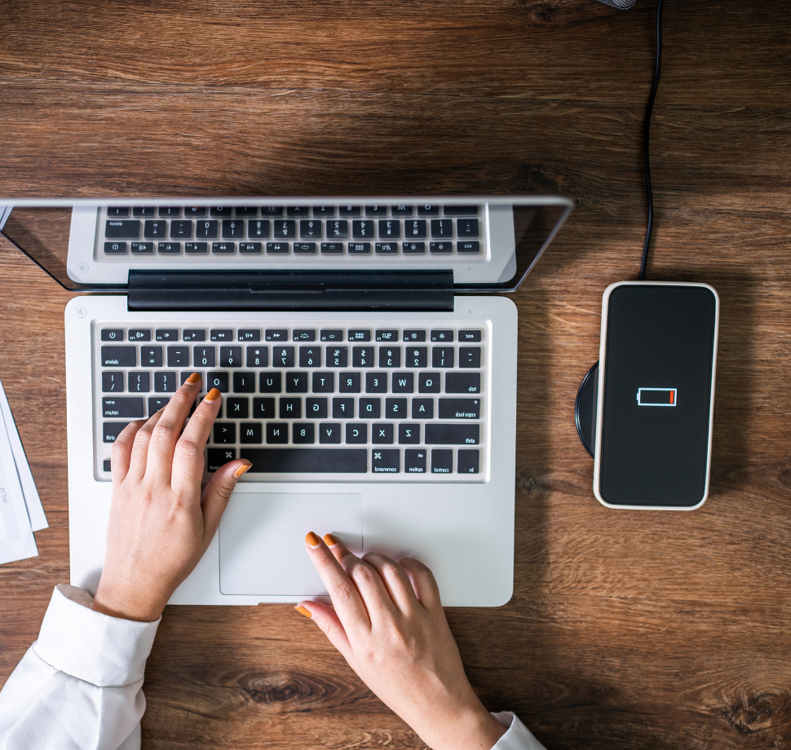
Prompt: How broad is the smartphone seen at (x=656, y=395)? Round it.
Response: 8 centimetres

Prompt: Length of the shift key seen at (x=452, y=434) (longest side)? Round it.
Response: 4 centimetres

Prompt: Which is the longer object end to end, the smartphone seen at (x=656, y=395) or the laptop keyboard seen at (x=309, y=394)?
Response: the laptop keyboard

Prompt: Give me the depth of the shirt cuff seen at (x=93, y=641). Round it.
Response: 51 centimetres

